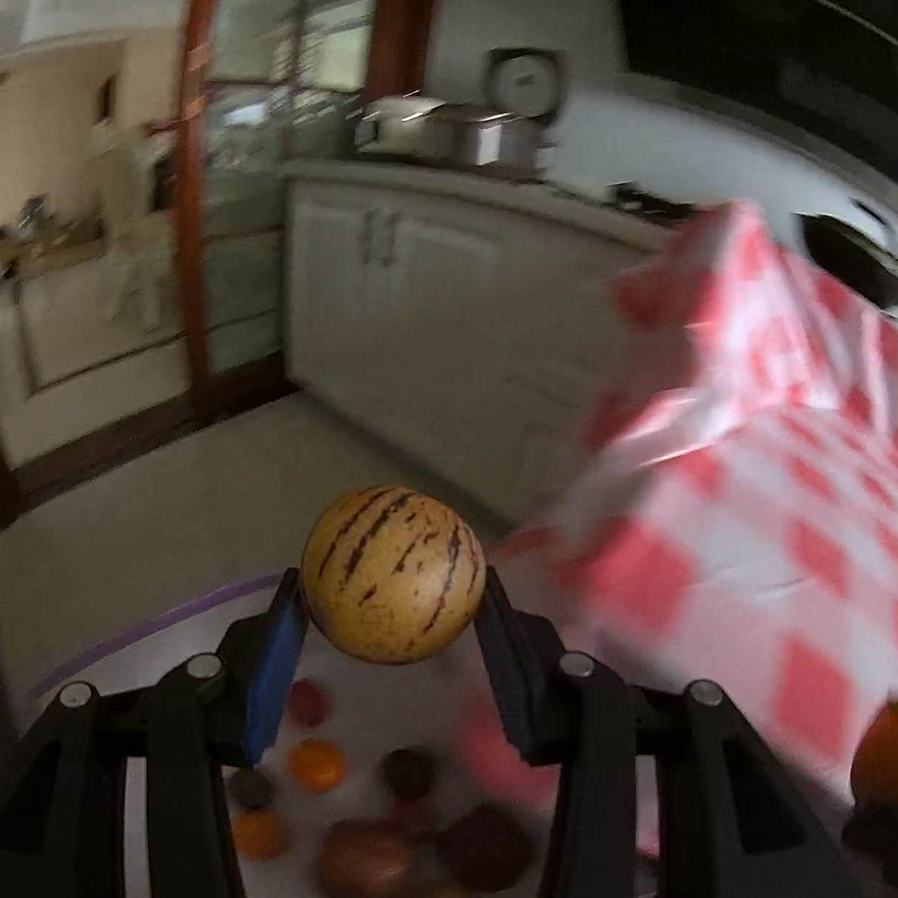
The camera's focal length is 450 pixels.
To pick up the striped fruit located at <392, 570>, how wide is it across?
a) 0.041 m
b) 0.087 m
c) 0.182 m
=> a)
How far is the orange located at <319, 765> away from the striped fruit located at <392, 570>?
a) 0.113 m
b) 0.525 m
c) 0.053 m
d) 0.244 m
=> d)
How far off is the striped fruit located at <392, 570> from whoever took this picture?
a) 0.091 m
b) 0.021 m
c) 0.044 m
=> a)
